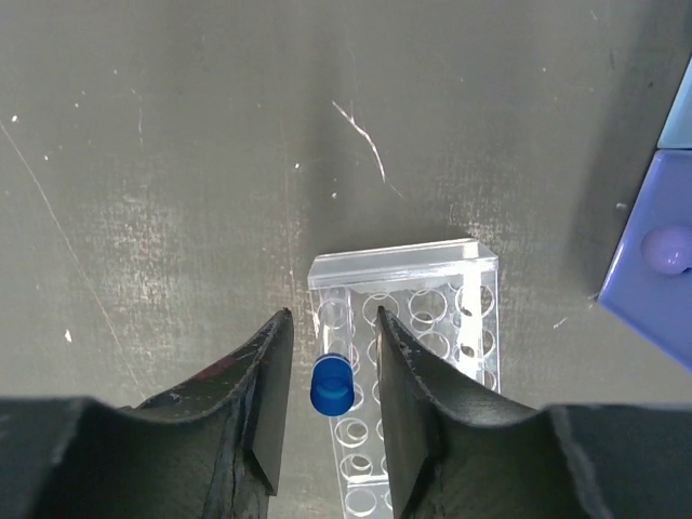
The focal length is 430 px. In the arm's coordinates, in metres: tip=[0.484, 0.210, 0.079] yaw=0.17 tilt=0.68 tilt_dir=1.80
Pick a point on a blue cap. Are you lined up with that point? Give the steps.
Blue cap: pixel (332, 395)
Going straight down, the gripper lands at: (341, 286)
Error right in the picture ≈ 0.001 m
Error up in the picture ≈ -0.012 m
Picture right, in the arm's axes = (cos(yaw), sin(yaw)) = (cos(0.17), sin(0.17)) = (0.986, 0.169)
Picture up, in the arm's axes = (-sin(yaw), cos(yaw)) = (-0.169, 0.986)
Move = error right × picture right + error up × picture up = 0.001 × (0.986, 0.169) + (-0.012) × (-0.169, 0.986) = (0.003, -0.012) m
Target = tip + move = (0.484, 0.210) + (0.003, -0.012) = (0.487, 0.198) m
Length of the move = √(0.003² + (-0.012)²) = 0.012 m
Lined up (within 0.02 m)? 0.012 < 0.02, so yes
